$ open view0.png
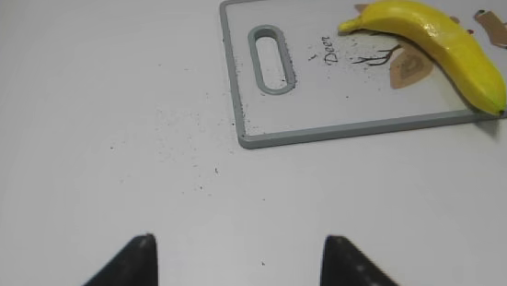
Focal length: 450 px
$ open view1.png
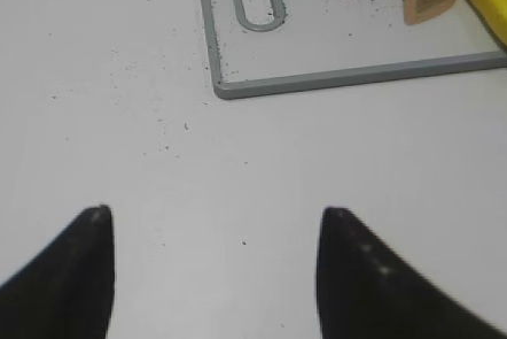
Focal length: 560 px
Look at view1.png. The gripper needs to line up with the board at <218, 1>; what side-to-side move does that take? right 0.009 m
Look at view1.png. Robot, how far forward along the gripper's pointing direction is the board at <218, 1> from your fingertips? about 0.375 m
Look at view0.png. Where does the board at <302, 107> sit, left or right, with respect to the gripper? right
